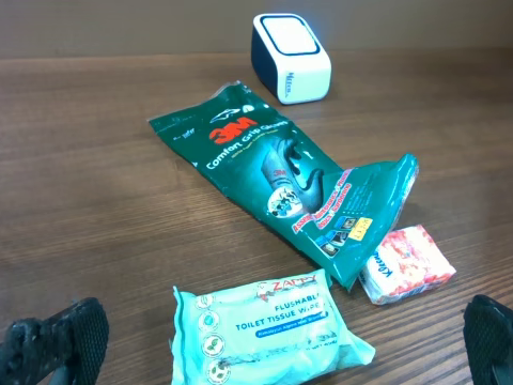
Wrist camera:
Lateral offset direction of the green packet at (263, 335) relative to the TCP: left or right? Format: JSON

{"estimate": "left"}

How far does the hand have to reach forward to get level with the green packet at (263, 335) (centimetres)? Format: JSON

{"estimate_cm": 8.7}

